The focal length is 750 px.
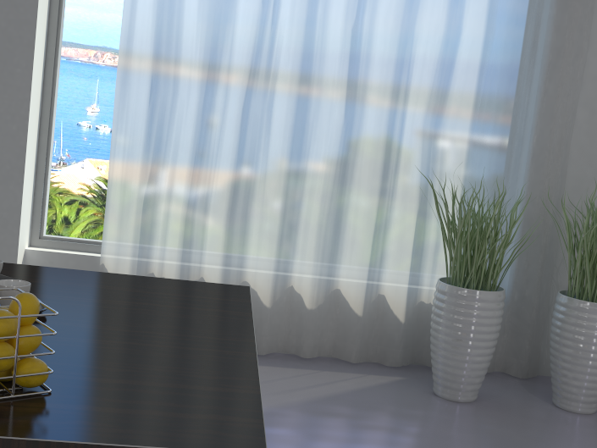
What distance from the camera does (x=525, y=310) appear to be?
4.75m

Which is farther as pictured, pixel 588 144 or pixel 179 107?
pixel 588 144

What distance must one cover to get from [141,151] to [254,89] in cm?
75

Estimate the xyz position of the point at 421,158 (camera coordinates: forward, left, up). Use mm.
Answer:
(4539, -746, 396)

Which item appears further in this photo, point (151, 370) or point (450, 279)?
point (450, 279)

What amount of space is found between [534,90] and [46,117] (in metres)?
2.97

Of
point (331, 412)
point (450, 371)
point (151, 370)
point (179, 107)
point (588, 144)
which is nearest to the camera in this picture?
point (151, 370)

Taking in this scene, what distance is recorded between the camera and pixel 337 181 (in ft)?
14.9

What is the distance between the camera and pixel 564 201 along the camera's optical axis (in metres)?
4.30

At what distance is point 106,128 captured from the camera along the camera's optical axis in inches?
181

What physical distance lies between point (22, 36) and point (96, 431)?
3.57m

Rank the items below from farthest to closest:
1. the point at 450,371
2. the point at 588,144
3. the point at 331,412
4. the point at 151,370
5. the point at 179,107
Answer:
1. the point at 588,144
2. the point at 179,107
3. the point at 450,371
4. the point at 331,412
5. the point at 151,370

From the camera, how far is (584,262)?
4.09 metres

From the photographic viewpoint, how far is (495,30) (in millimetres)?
4497

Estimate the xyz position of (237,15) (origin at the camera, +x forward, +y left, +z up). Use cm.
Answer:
(443, 36, 123)

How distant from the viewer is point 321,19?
445 cm

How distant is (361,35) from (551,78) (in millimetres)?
1222

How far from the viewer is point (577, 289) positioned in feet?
13.6

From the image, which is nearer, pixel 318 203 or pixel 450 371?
pixel 450 371

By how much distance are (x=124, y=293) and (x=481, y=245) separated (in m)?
2.46

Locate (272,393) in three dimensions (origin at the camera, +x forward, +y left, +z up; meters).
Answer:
(3.97, 0.14, -0.89)

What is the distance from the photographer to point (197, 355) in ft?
5.30

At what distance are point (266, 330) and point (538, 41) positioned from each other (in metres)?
2.41
